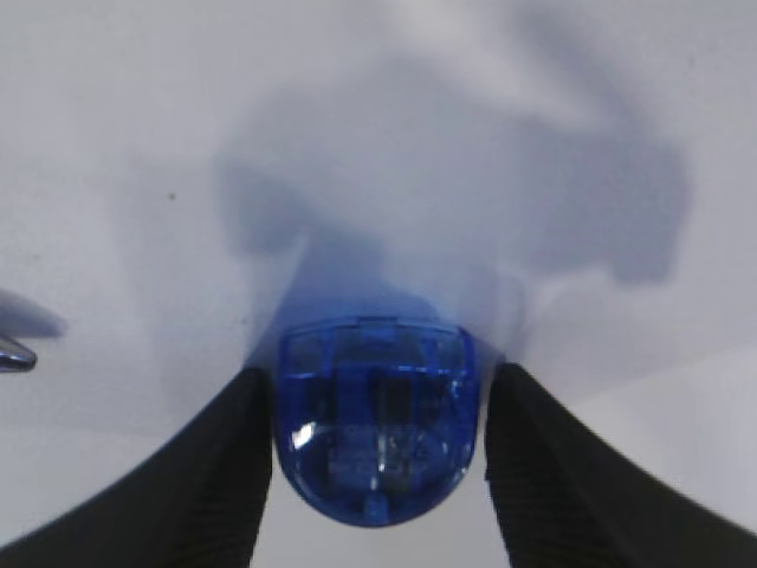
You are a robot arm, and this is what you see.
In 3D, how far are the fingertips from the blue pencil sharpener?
2.0 centimeters.

